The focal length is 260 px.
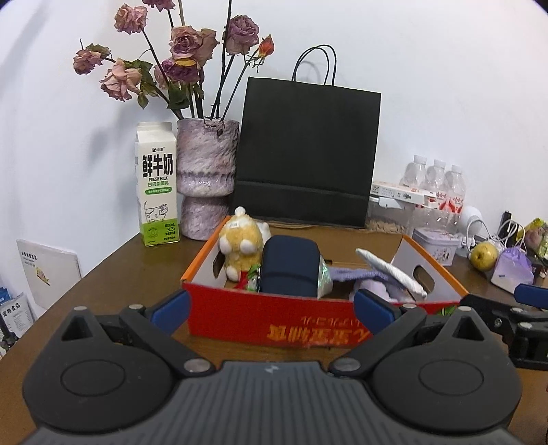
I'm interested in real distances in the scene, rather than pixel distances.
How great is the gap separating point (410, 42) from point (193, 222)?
2.208 ft

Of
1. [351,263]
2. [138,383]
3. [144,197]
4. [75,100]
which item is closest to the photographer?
[138,383]

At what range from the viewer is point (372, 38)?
44.7 cm

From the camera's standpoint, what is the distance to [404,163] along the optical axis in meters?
0.544

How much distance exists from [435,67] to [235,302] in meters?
0.691

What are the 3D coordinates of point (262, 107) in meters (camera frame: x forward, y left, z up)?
(0.421, 0.017, 0.216)

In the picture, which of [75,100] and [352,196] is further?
[75,100]

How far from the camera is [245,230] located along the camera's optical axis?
0.320 meters

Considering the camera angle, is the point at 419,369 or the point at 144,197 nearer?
the point at 419,369

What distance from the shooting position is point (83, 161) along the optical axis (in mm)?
560

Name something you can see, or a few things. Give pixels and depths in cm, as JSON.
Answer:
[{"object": "red cardboard box", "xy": [274, 322], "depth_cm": 23.4}]

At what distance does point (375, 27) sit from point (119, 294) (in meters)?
0.746

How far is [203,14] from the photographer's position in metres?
0.437

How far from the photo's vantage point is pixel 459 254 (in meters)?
0.536

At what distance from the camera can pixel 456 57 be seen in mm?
432

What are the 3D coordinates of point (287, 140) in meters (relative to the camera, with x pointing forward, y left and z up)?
(0.437, -0.027, 0.156)

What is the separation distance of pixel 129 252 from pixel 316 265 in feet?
1.089

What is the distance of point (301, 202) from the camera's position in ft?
1.535
